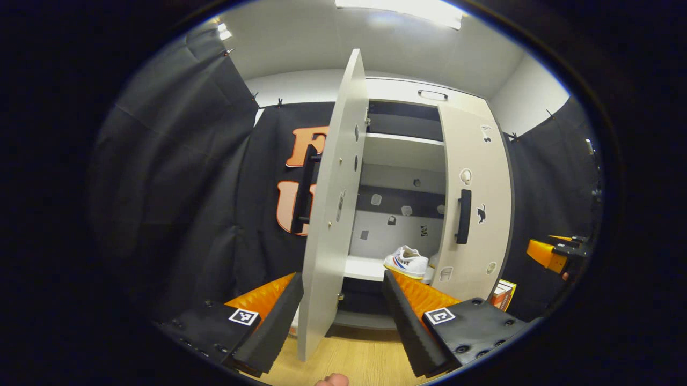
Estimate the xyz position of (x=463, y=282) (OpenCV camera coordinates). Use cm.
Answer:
(34.8, 28.0, 33.8)

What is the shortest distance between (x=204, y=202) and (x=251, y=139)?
593 millimetres

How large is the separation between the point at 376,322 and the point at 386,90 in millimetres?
967

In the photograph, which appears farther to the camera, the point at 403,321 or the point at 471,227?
the point at 471,227

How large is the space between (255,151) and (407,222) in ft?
3.36

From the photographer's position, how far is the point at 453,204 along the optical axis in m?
0.37

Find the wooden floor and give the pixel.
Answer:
[365,359]

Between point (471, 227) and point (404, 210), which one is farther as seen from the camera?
point (404, 210)

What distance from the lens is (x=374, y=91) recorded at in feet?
1.73

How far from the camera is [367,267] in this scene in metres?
0.51

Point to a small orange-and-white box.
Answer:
[503,294]

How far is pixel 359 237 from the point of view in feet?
2.31

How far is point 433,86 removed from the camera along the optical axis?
497mm

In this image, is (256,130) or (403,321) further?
(256,130)

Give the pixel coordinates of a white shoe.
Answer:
(407,261)

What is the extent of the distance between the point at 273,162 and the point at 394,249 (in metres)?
0.94

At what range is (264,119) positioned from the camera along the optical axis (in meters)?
1.08

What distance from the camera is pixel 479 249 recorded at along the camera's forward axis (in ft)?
1.12

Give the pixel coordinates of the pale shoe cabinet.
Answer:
(408, 88)

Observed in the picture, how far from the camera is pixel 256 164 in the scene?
1003mm

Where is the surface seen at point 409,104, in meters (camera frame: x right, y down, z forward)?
(0.245, -0.381, 0.506)
